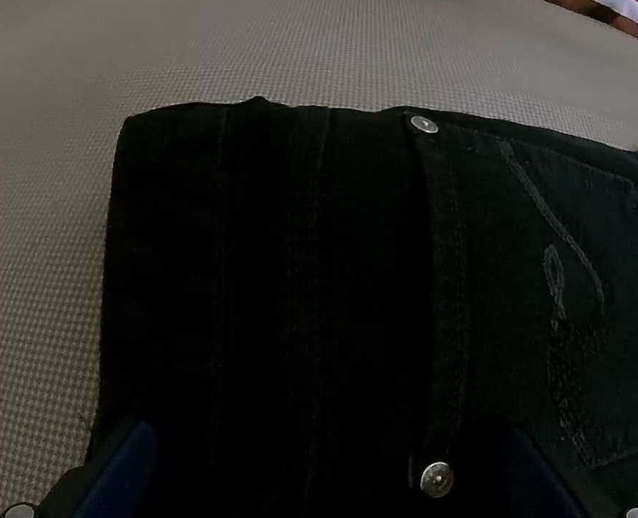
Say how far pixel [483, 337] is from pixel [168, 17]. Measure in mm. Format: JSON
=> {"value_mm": 302}
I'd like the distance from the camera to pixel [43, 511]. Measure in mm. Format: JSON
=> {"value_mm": 62}
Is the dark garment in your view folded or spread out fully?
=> Folded
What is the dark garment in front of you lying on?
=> It is lying on a light, textured fabric surface.
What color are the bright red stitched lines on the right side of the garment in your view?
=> The stitched lines on the right side are not bright red; they are grey.
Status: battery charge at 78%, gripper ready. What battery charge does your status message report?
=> 78%
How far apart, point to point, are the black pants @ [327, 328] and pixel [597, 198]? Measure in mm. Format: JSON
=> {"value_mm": 118}
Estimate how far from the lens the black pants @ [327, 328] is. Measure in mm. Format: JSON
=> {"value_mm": 109}
